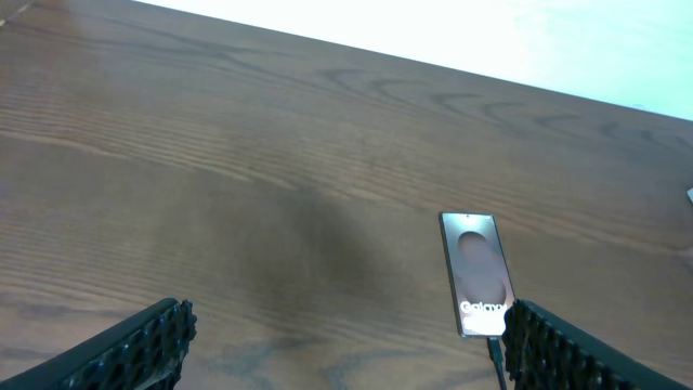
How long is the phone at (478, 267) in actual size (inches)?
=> 6 in
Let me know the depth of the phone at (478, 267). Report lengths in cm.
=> 45 cm
